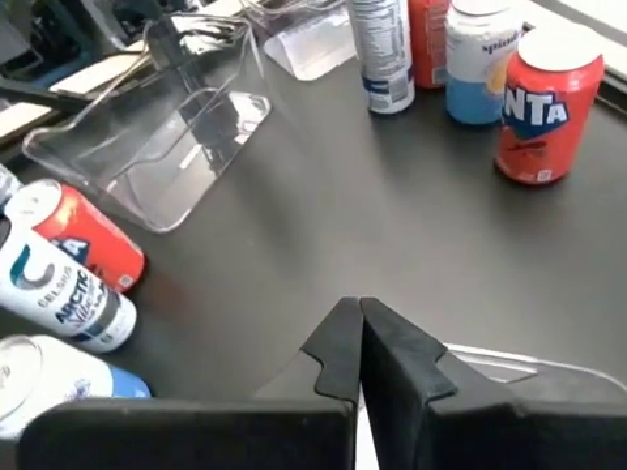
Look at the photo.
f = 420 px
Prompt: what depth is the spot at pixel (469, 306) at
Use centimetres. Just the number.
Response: 34.0

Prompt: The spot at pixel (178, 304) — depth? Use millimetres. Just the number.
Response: 418

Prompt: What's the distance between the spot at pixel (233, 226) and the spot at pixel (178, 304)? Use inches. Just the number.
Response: 3.9

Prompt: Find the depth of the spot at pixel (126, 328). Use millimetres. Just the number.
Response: 399

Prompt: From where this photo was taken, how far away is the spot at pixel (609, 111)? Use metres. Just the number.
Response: 0.410

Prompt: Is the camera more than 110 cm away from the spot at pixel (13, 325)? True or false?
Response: false

